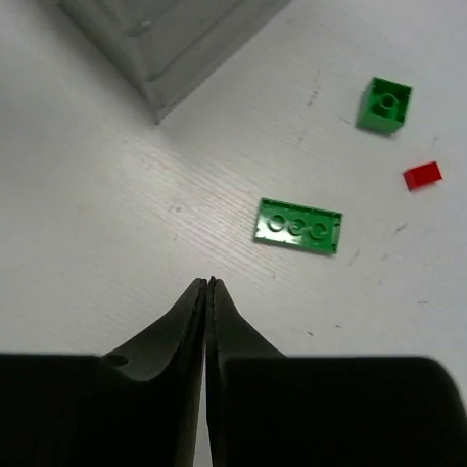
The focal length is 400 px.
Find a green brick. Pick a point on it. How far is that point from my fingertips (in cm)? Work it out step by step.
Where the fingertips would meet: at (208, 288), depth ~ 14.9 cm
Green brick: at (384, 104), depth ~ 31.6 cm
Ahead = object depth - fingertip depth = 31.6 - 14.9 = 16.7 cm
Right of the fingertips ~ 13.3 cm
Down from the fingertips ~ -12.7 cm
Total distance = sqrt(ahead**2 + right**2 + down**2) = sqrt(16.7**2 + 13.3**2 + (-12.7)**2) = 24.8 cm
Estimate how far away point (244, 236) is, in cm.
31.3
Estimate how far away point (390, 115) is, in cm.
31.4
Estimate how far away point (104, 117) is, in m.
0.319
